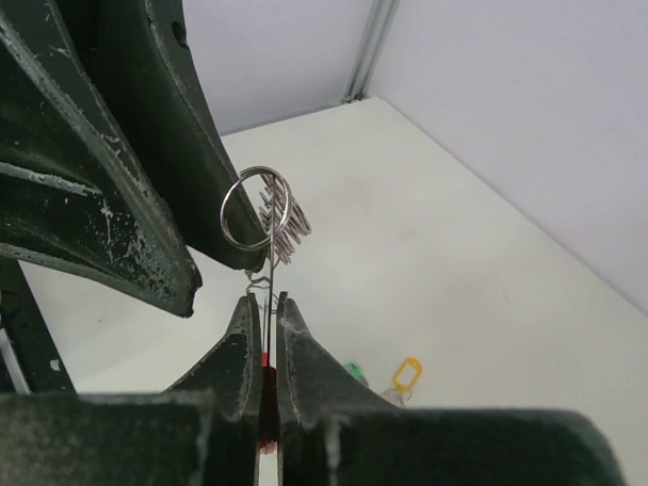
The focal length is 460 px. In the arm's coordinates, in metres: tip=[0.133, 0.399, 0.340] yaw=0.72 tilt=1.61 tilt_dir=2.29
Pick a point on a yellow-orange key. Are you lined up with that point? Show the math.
Yellow-orange key: at (410, 365)
Spot straight below the gripper: below the picture
Error right in the picture ≈ 0.211 m
Error up in the picture ≈ 0.168 m
Picture right, in the arm's axes = (cos(yaw), sin(yaw)) = (cos(0.72), sin(0.72)) = (0.752, 0.659)
Picture up, in the arm's axes = (-sin(yaw), cos(yaw)) = (-0.659, 0.752)
Move = error right * picture right + error up * picture up = 0.211 * (0.752, 0.659) + 0.168 * (-0.659, 0.752) = (0.048, 0.265) m
New position = tip + move = (0.133, 0.399) + (0.048, 0.265) = (0.181, 0.664) m
Distance to move = sqrt(0.048^2 + 0.265^2) = 0.269 m
Lined up (within 0.02 m)? 0.269 >= 0.02, so no
